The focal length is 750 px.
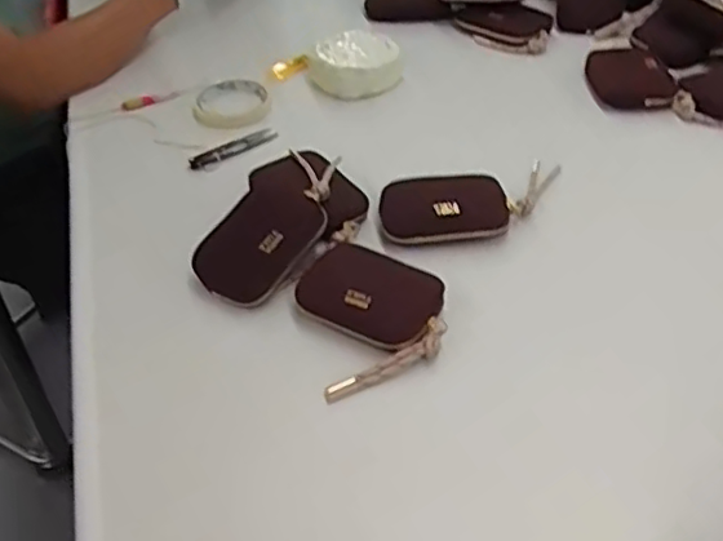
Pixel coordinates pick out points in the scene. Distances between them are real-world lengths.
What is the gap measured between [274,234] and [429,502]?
260mm

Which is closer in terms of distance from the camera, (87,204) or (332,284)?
(332,284)

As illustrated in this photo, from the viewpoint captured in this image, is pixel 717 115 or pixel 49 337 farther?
pixel 49 337

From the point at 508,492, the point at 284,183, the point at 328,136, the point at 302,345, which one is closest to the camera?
the point at 508,492

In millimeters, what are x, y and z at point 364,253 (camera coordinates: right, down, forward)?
(3, -14, 647)

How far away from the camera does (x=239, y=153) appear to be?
0.809 meters

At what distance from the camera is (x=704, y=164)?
751 mm

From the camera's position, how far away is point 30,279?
1101 mm

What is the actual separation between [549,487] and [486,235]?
0.836 ft

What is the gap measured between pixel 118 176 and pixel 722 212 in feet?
1.910

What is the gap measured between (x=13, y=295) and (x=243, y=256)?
124.1cm

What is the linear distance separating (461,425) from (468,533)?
72 mm

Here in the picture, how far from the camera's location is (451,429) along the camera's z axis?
52.5 cm

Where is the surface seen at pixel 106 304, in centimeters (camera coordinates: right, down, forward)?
(-21.1, 2.8, 61.7)

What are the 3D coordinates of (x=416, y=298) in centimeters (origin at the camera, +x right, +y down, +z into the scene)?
(4.5, 2.3, 60.8)

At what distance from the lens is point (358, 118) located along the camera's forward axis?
864 mm

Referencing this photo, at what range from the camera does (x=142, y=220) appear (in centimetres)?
69.1

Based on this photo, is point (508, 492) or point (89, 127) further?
point (89, 127)

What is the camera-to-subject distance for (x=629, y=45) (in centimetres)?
94.9

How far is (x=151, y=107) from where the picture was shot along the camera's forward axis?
897 millimetres

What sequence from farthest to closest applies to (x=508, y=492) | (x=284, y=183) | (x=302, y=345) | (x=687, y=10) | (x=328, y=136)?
1. (x=687, y=10)
2. (x=328, y=136)
3. (x=284, y=183)
4. (x=302, y=345)
5. (x=508, y=492)

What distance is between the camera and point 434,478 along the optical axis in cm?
50.9

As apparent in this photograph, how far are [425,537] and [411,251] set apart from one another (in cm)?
26.1
